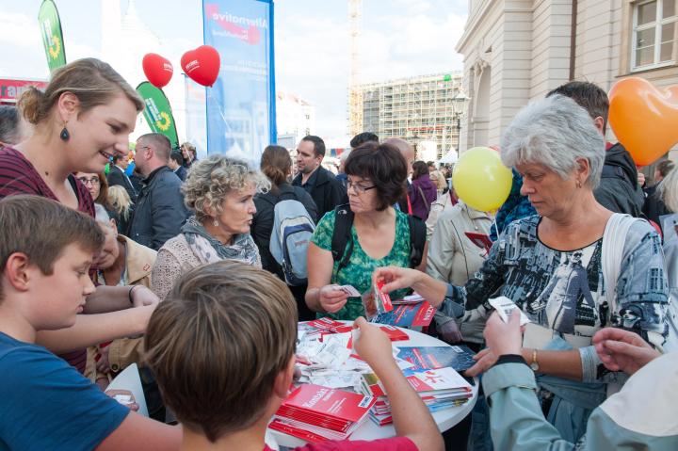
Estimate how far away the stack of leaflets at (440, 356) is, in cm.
210.1
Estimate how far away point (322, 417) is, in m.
1.524
